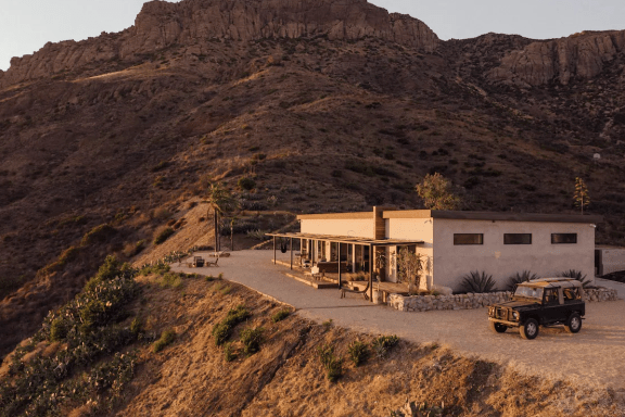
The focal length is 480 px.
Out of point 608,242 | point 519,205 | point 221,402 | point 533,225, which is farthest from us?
point 519,205

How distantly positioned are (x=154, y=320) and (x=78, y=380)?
419 centimetres

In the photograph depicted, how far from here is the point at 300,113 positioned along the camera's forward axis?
78.7 metres

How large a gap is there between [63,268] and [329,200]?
25438mm

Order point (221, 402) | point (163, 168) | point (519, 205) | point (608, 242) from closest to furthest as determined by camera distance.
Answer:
point (221, 402), point (608, 242), point (519, 205), point (163, 168)

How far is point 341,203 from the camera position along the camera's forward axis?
48159mm

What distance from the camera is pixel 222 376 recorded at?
1649cm

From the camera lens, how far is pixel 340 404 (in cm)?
1298

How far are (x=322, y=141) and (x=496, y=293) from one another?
1971 inches

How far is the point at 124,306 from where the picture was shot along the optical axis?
25534 mm

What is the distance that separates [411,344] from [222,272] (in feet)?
53.7

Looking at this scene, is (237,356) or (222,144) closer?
(237,356)

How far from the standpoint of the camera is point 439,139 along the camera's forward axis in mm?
75008

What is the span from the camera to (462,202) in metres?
54.9

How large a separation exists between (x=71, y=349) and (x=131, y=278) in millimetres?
7447

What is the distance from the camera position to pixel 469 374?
40.9 ft

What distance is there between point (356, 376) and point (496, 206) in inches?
1837

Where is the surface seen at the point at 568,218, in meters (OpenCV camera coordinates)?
(12.66, 0.50, 23.89)

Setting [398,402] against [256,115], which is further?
[256,115]

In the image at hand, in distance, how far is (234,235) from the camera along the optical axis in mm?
43762

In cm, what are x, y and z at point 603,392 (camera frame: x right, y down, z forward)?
(639, 402, 1074)

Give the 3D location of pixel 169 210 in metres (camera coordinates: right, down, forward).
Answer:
(-15.50, 0.15, 52.15)

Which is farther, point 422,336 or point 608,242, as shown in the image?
point 608,242
